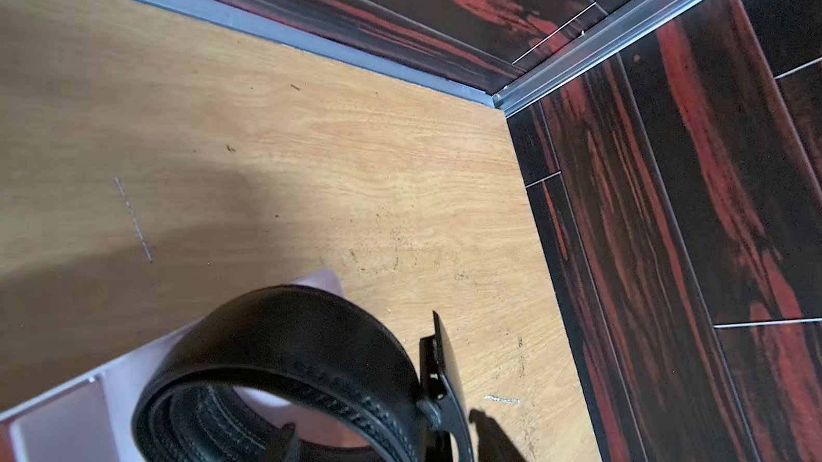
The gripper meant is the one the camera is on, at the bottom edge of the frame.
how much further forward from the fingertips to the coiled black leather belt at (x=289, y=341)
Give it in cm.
2.3
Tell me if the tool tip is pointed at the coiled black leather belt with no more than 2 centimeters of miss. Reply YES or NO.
NO
